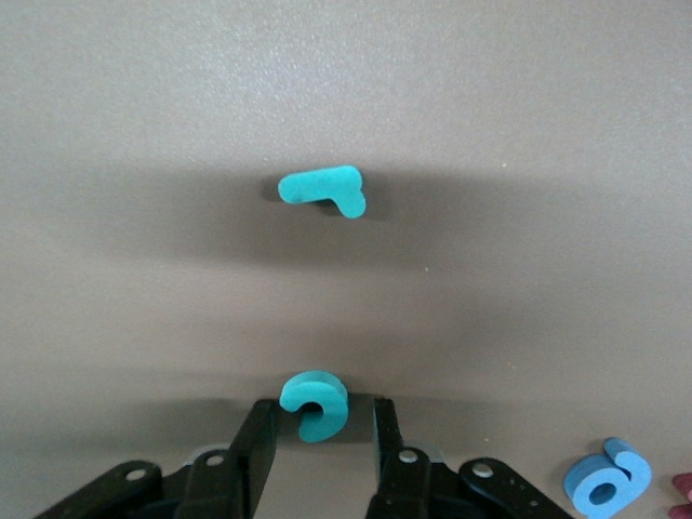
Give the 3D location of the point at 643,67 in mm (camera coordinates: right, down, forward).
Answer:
(92, -61, 129)

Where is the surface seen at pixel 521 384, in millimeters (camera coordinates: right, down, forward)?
(65, 46, 158)

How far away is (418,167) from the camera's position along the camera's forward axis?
13.4 centimetres

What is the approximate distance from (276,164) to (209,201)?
25mm

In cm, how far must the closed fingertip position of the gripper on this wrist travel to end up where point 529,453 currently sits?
8.4

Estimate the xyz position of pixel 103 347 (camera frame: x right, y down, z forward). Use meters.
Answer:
(-0.086, 0.029, 0.145)

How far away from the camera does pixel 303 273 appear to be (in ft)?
0.465

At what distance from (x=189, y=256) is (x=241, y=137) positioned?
4.2 centimetres

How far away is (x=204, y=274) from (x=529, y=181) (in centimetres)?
11.2

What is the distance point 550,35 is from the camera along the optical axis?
0.411 ft

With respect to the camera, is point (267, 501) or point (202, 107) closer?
point (202, 107)

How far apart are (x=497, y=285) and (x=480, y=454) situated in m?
0.071

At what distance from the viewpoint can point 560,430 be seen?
16.5cm

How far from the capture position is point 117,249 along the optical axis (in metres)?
0.136

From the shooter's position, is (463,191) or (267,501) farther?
(267,501)

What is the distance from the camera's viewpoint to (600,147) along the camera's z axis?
0.135 metres

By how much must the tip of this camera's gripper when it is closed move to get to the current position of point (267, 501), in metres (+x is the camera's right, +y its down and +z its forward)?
(-0.022, 0.033, 0.002)

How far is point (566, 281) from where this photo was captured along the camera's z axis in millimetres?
147

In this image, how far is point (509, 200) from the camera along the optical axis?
139 mm

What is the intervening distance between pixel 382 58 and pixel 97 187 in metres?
0.097

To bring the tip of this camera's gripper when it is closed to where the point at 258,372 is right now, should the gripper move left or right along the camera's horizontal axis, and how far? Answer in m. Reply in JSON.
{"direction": "left", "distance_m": 0.022}

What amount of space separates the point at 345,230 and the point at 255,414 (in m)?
0.071

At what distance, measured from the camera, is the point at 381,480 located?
104 millimetres

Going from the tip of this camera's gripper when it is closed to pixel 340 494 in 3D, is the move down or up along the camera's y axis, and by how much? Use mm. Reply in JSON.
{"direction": "down", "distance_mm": 30}
